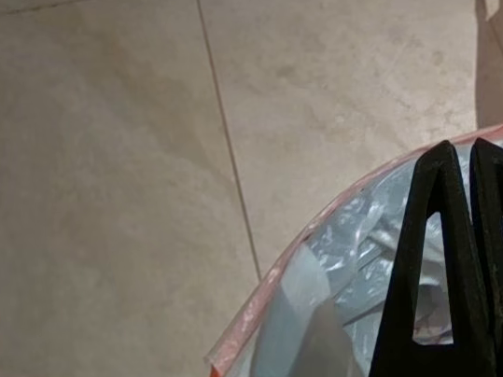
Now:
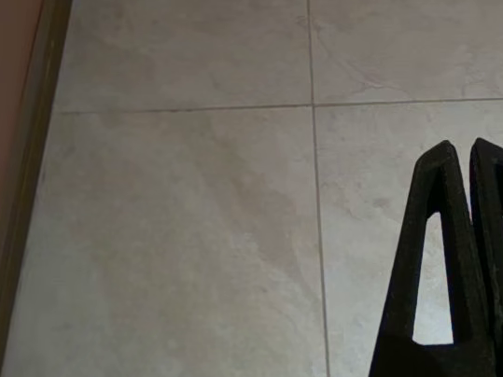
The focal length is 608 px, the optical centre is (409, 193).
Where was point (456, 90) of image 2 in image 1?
out of view
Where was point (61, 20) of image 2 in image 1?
out of view
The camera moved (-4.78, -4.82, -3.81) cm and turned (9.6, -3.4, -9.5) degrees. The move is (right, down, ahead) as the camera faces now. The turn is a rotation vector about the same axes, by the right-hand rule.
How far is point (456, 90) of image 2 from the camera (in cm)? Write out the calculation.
In image 1: out of view, so can't triangulate
Depth: about 81.7 cm
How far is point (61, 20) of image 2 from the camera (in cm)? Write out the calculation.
In image 1: out of view, so can't triangulate
Depth: about 76.5 cm
